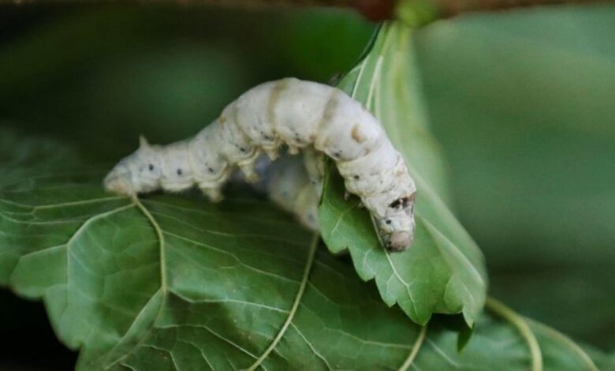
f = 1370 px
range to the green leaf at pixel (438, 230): 0.235 m
